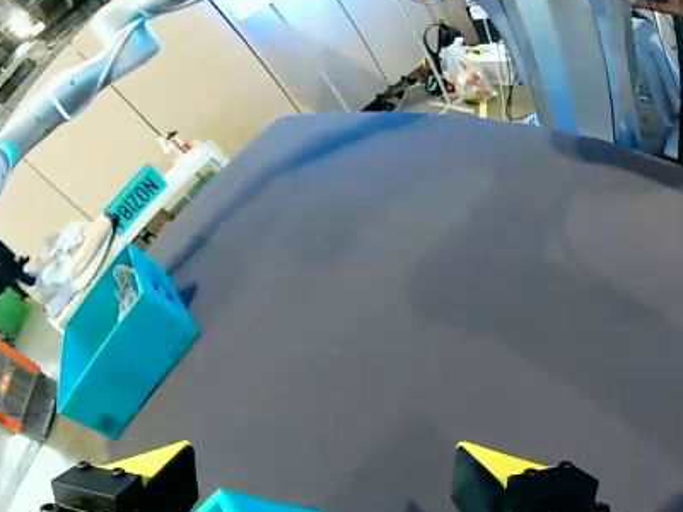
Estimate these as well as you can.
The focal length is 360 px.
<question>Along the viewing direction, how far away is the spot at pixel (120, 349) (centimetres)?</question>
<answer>51.9</answer>
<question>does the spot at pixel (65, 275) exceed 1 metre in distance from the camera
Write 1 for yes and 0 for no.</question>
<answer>0</answer>
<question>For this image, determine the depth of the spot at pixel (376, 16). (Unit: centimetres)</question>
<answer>237.3</answer>
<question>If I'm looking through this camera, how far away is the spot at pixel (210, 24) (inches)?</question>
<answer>73.1</answer>
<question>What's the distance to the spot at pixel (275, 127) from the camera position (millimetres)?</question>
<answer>1211</answer>
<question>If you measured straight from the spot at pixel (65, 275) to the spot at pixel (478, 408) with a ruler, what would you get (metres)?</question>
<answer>0.702</answer>
